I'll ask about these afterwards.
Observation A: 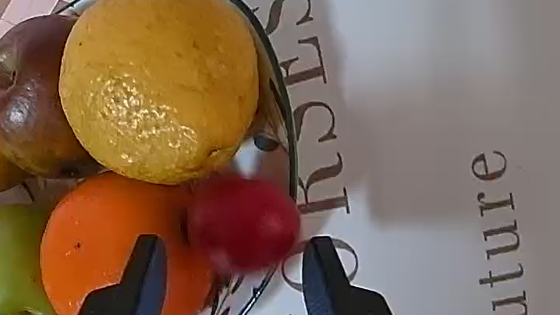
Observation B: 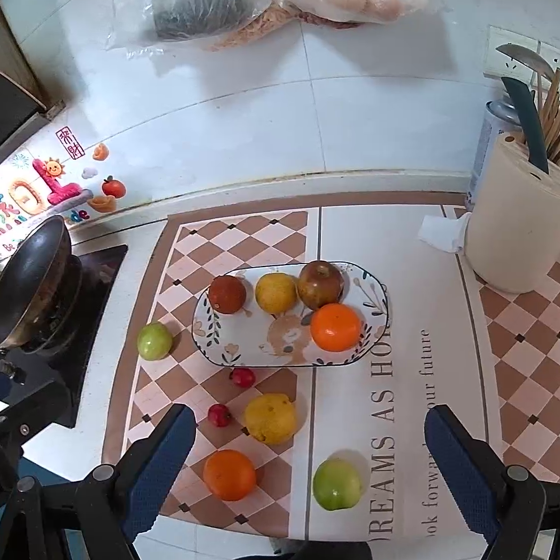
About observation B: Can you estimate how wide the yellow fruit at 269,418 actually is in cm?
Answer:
Something like 6.2 cm.
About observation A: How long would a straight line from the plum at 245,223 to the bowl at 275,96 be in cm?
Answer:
They're about 4.0 cm apart.
